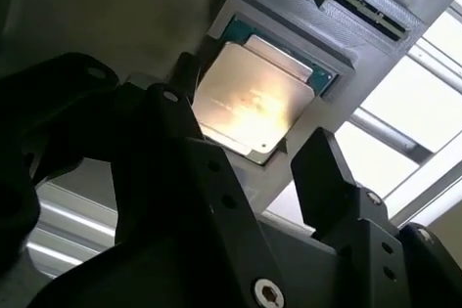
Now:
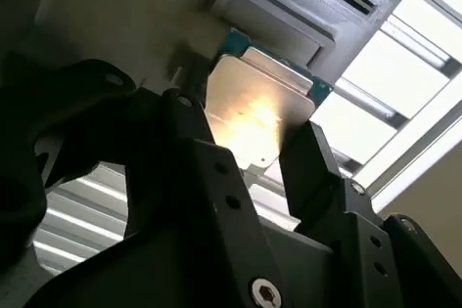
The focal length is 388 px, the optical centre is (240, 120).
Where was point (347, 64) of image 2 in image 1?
[367, 93]
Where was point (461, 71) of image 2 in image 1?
out of view
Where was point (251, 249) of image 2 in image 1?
on the gripper
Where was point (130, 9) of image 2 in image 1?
[115, 27]
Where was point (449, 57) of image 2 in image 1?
out of view
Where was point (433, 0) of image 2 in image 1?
out of view
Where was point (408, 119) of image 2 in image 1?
[433, 153]
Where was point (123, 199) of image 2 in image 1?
[111, 234]
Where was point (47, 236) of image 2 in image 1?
hidden
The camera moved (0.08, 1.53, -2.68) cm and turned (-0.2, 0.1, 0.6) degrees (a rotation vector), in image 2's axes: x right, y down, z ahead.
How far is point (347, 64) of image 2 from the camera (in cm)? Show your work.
Same point in image 1: (367, 93)
Lens distortion: small
Without the rotation = (367, 93) rotated by (0.2, -0.1, -0.6) degrees = (366, 90)
Parallax in y = 90 − 64 = 26 px
Pixels from centre = 90 − 120 = -30 px
Depth = (focal length × move down − pixels from centre × move ahead) / parallax = (388 × 1.53 − (-30) × (-2.68)) / 26 = (593.64 − 80.4) / 26 = 513.24 / 26 = 19.7 cm
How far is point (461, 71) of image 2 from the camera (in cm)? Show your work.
Same point in image 1: out of view, so can't triangulate
Depth ≈ 20.5 cm
